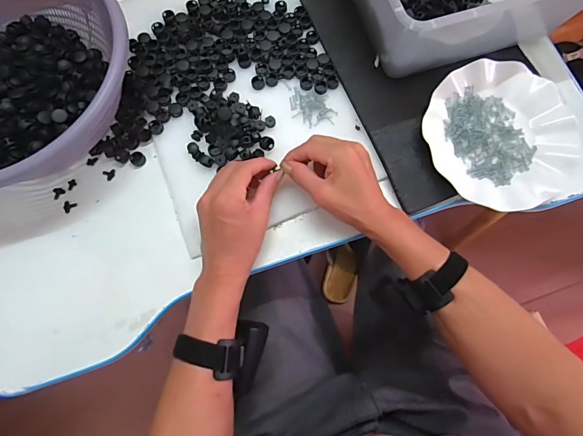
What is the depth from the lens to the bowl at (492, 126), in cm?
48.2
